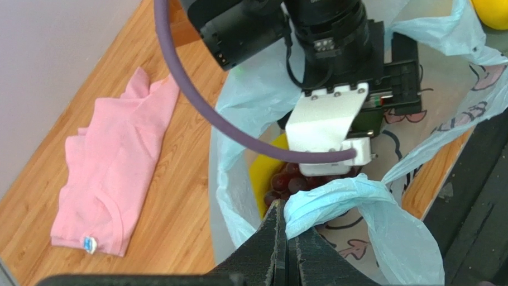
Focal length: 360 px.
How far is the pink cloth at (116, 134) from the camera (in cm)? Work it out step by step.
True span ≈ 31.6 cm
Opposite edges: (80, 248), (138, 69)
Apparent span = √((138 - 80)² + (248 - 69)²) = 188 px
Distance = focal length · true span / apparent span = 360 · 31.6 / 188 = 60.5 cm
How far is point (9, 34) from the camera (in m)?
0.620
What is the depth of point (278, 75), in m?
0.310
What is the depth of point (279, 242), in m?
0.104
